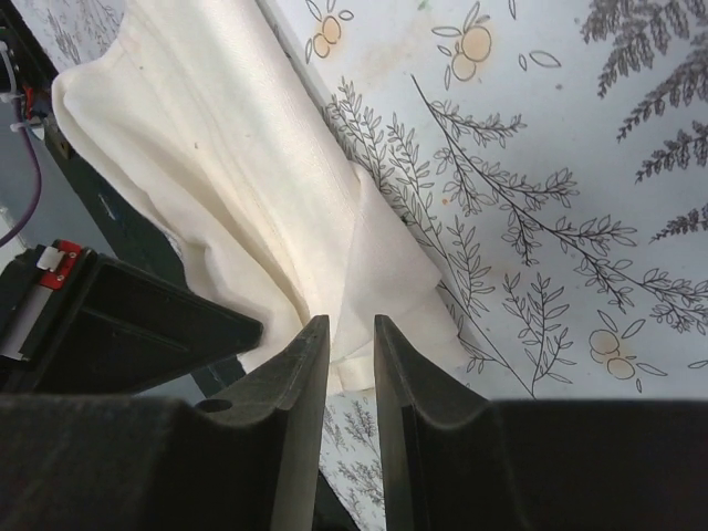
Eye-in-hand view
Operator: camera to pixel <257, 240> distance pls
Measure in inches. Answer in a sentence.
Robot: In this image, the depth of pixel <257, 240> is roughly 9.4 in.
Operator: What's the distance from my viewpoint to pixel <260, 230>? Measure in inches. Answer in a sentence.
Robot: The distance from the camera to pixel <260, 230> is 9.2 in.
Operator: Depth to pixel <102, 247>, please. Measure in inches. Answer in a sentence.
Robot: Measured from the camera, pixel <102, 247> is 18.2 in away.
Operator: camera to pixel <205, 354> distance pls
Measure in inches. Answer in a sentence.
Robot: The scene depth at pixel <205, 354> is 7.9 in.
Operator: Is pixel <596, 271> nearer the camera than pixel <127, 297>, or is it the reverse? Answer in a sentence.
Robot: In the depth comparison of pixel <596, 271> and pixel <127, 297>, the closer one is pixel <596, 271>.
